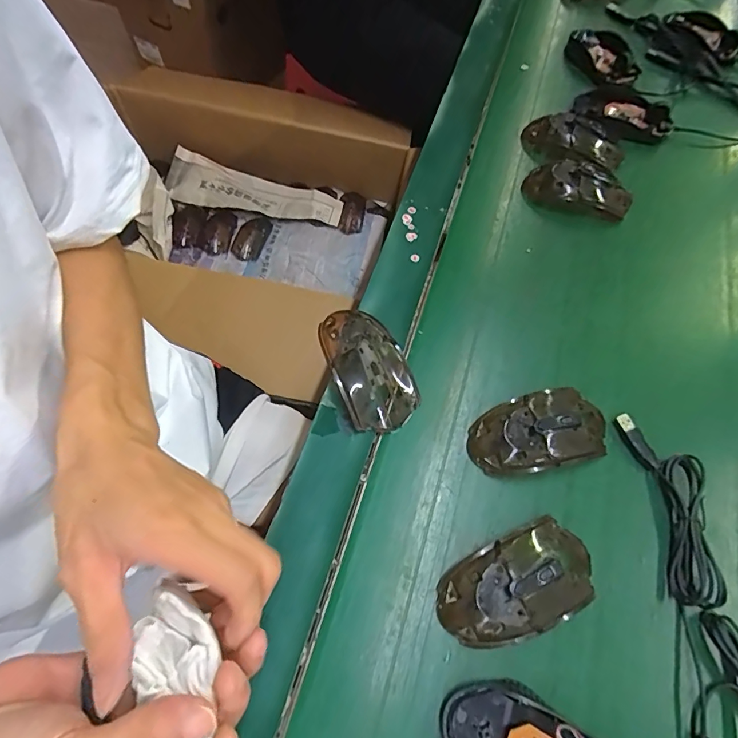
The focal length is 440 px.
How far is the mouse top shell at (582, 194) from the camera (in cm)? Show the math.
Endpoints: (522, 181), (632, 200)
True span ≈ 11.4 cm
Span in pixels = √((632 - 522)² + (200 - 181)²) = 112 px
Distance from the camera = focal length × true span / span in pixels = 440 × 11.4 / 112 = 44.8 cm
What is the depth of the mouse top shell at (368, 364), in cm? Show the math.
Endpoints: (343, 310), (392, 431)
True span ≈ 10.7 cm
Span in pixels = √((392 - 343)² + (431 - 310)²) = 131 px
Distance from the camera = focal length × true span / span in pixels = 440 × 10.7 / 131 = 35.9 cm
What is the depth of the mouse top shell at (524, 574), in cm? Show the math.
Endpoints: (439, 623), (587, 549)
True span ≈ 11.0 cm
Span in pixels = √((587 - 439)² + (623 - 549)²) = 165 px
Distance from the camera = focal length × true span / span in pixels = 440 × 11.0 / 165 = 29.3 cm
